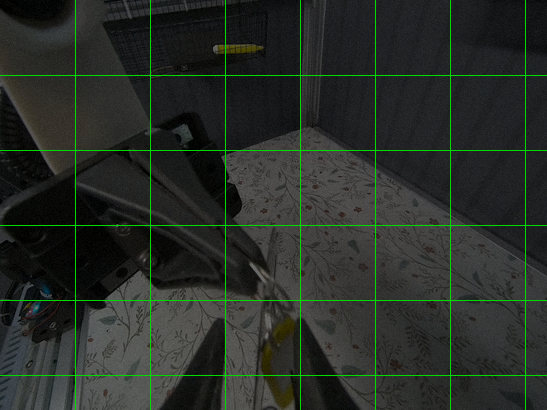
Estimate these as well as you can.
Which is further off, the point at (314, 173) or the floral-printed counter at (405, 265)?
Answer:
point at (314, 173)
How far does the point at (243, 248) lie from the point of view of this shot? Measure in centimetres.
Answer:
7.1
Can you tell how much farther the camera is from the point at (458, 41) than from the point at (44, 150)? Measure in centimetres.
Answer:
34.1
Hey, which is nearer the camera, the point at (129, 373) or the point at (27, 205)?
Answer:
point at (27, 205)
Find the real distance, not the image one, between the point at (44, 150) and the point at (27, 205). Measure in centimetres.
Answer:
2.4
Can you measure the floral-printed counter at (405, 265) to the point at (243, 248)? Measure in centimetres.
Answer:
44.4
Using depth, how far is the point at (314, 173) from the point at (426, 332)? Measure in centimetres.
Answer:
39.9
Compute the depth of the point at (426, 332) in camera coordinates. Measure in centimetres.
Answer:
35.3
